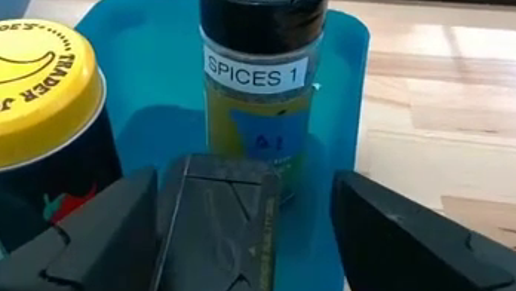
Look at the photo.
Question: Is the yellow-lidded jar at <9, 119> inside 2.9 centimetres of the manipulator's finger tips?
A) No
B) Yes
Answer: A)

